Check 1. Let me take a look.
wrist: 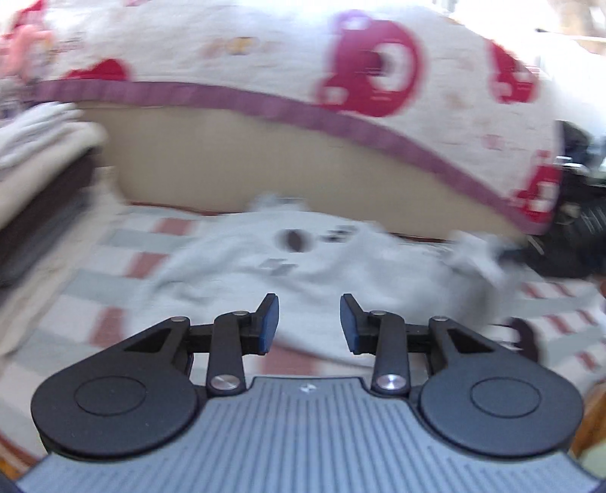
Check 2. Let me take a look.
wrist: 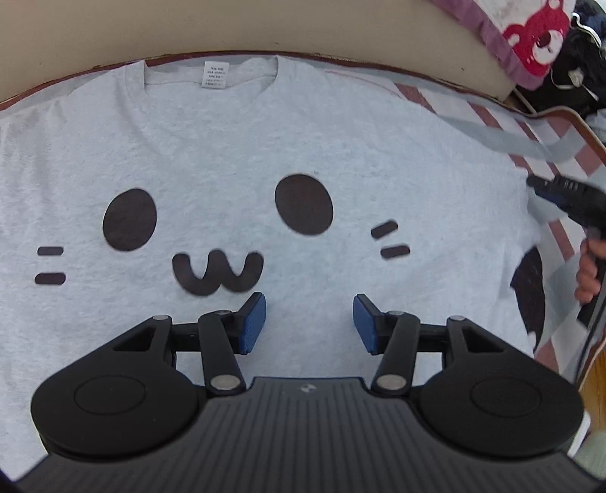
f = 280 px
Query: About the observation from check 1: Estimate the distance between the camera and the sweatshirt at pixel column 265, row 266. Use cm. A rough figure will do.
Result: approx. 43 centimeters
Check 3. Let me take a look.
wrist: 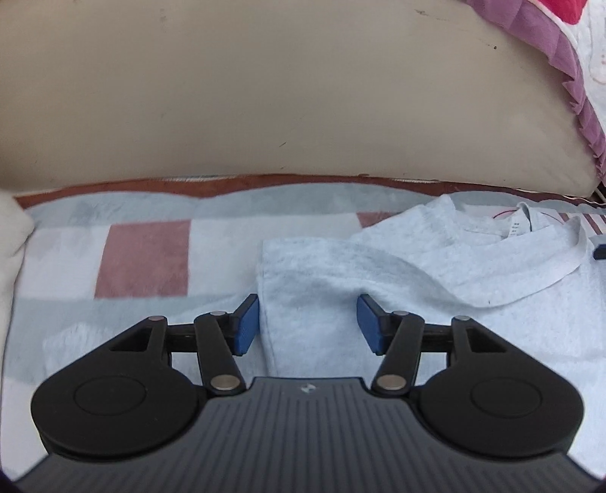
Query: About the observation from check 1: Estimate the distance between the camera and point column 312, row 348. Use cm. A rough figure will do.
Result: approx. 31 centimeters
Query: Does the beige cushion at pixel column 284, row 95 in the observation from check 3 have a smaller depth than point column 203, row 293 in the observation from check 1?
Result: yes
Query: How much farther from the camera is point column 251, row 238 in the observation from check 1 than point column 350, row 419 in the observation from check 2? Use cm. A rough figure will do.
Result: 43 centimeters
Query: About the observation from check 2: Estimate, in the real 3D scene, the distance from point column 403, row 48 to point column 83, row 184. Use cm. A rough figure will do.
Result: approx. 44 centimeters
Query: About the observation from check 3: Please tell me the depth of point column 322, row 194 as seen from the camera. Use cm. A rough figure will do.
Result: approx. 24 centimeters
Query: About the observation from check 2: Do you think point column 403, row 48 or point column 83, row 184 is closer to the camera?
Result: point column 83, row 184
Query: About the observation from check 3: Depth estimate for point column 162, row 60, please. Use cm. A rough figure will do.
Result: approx. 16 centimeters
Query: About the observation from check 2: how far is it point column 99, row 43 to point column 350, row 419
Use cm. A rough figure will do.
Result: approx. 42 centimeters
